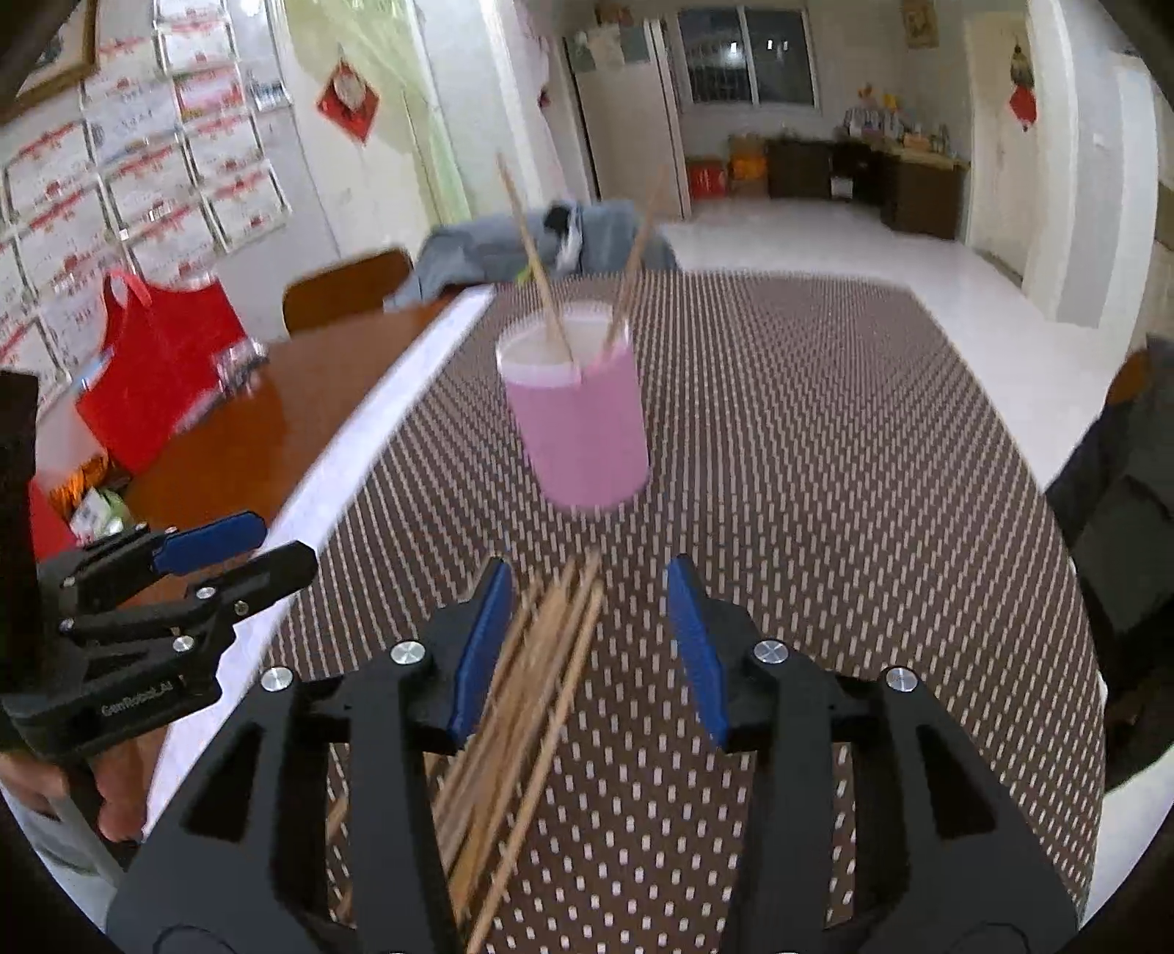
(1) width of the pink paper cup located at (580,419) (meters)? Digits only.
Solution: 0.076
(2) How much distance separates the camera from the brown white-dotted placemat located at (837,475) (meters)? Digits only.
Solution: 0.286
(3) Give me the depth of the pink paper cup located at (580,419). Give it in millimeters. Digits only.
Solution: 253
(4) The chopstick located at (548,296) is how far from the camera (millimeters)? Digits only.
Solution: 285
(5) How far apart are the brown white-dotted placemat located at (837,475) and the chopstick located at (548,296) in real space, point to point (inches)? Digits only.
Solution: 9.2
